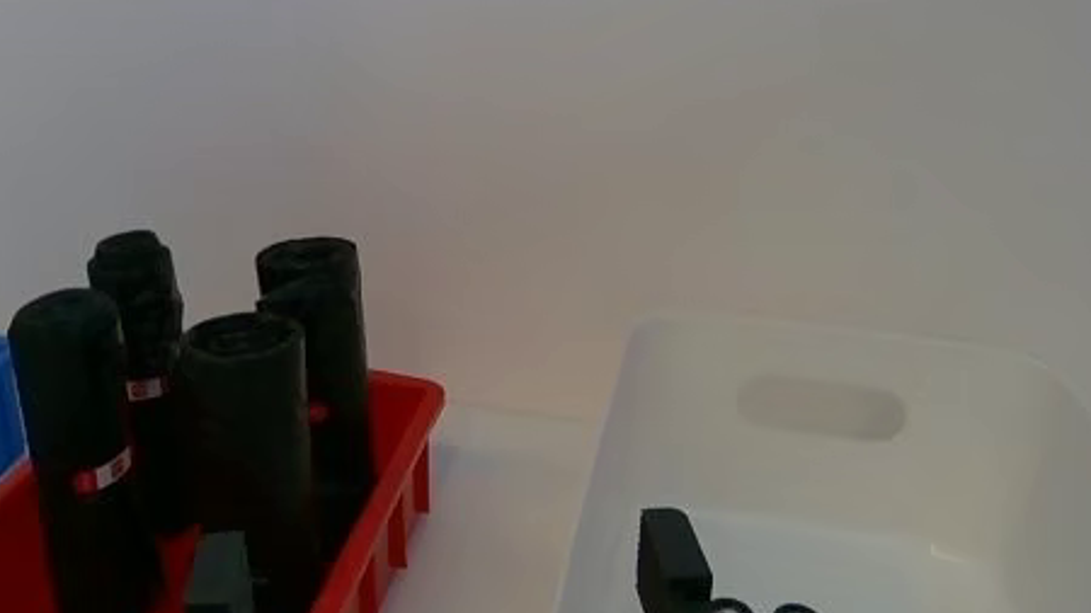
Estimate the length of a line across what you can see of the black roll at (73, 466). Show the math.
True size ≈ 3.9 cm
Opposite edges: (34, 473), (132, 456)
Size in the image = sqrt((132 - 34)^2 + (473 - 456)^2) = 99 px
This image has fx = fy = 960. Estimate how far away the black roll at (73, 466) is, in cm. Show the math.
Distance = focal length * true size / size in the image = 960 * 3.9 / 99 = 37.8 cm
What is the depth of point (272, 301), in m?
0.42
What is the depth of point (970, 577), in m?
0.45
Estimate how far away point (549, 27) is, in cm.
51.9
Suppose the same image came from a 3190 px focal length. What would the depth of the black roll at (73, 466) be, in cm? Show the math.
Distance = focal length * true size / size in the image = 3190 * 3.9 / 99 = 125.7 cm
